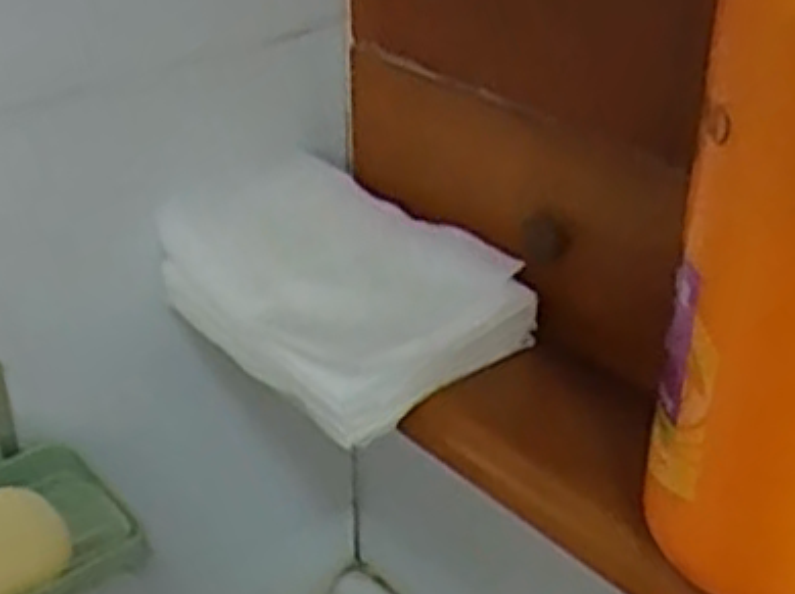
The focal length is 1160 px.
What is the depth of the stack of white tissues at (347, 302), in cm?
51.5
